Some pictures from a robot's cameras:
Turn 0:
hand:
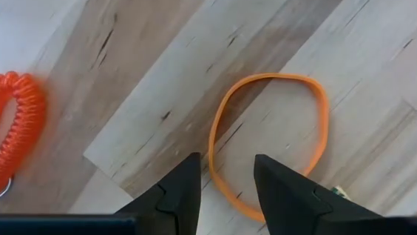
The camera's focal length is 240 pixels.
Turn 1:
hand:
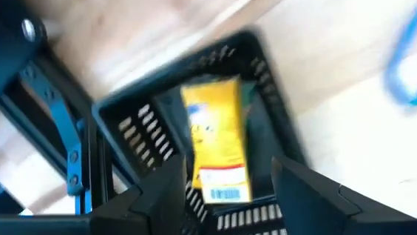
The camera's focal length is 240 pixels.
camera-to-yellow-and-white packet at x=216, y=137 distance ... 167 millimeters
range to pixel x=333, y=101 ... 175 millimeters
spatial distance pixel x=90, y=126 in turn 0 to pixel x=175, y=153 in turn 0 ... 41 millimeters
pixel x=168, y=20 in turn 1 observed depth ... 175 millimeters
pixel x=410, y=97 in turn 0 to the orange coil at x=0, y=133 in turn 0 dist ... 180 millimeters
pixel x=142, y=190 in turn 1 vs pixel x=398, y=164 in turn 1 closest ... Pixel x=142, y=190 in turn 1
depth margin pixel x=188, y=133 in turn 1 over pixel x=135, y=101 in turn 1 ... 29 millimeters
